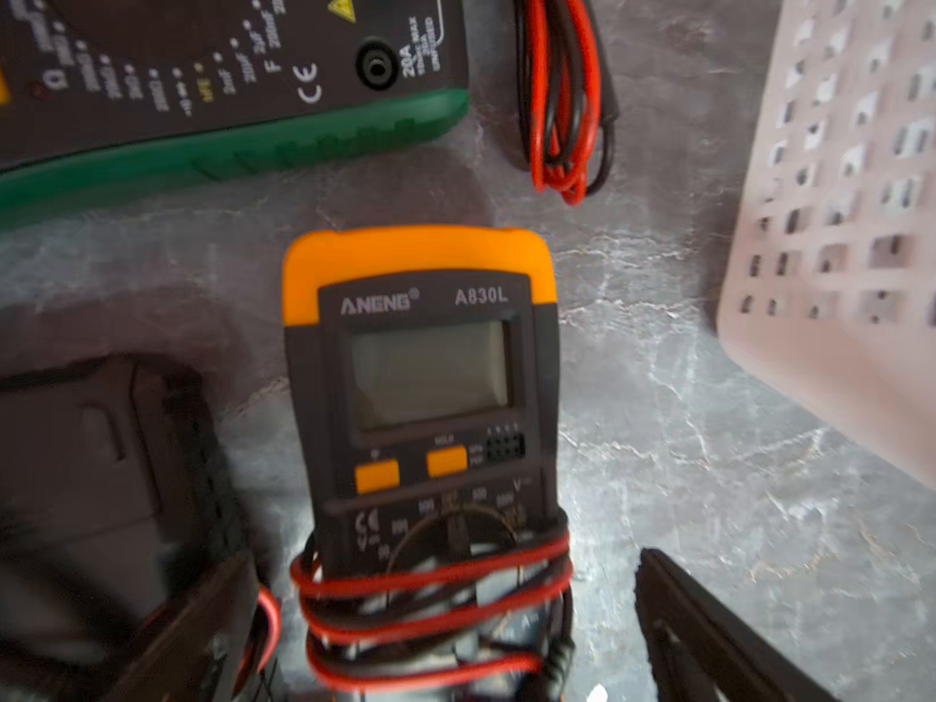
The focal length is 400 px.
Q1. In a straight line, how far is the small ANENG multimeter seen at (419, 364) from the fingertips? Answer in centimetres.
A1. The small ANENG multimeter seen at (419, 364) is 5 cm away.

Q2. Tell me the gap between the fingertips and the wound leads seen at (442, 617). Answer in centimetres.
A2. The wound leads seen at (442, 617) is 1 cm away.

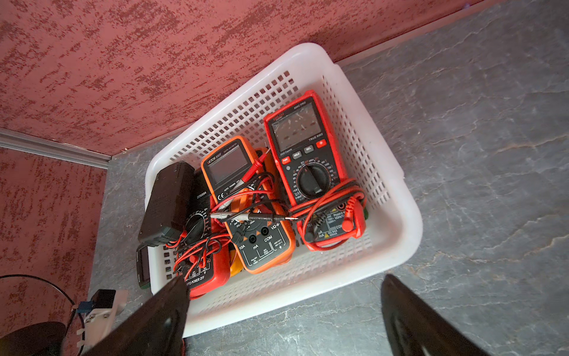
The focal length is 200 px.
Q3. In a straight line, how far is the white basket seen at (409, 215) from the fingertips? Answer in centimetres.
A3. The white basket seen at (409, 215) is 14 cm away.

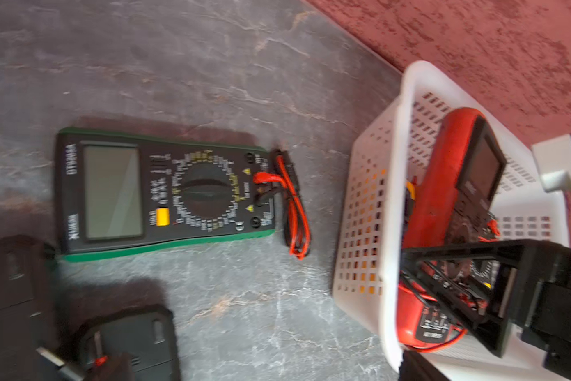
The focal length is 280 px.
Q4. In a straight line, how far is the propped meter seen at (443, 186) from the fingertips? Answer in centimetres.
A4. The propped meter seen at (443, 186) is 20 cm away.

